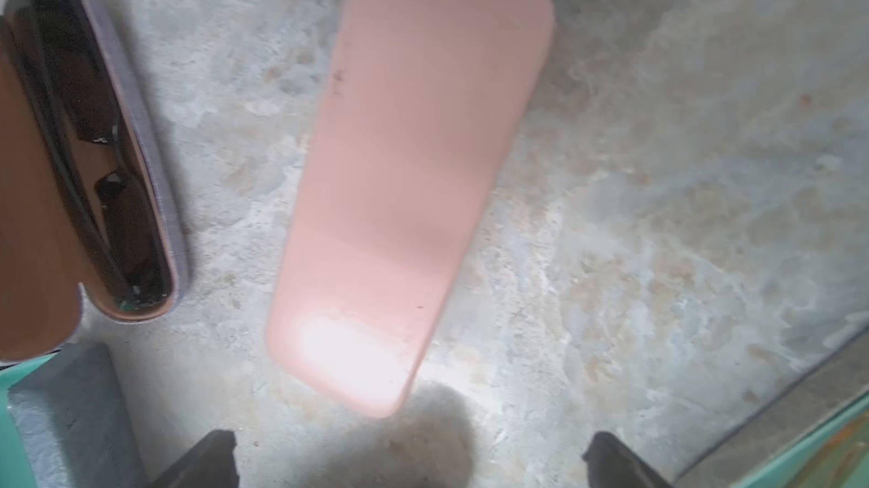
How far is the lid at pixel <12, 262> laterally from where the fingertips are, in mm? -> left: 182 millimetres
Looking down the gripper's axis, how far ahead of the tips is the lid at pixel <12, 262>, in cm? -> approximately 8.0 centimetres
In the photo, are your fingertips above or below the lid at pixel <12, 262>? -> below
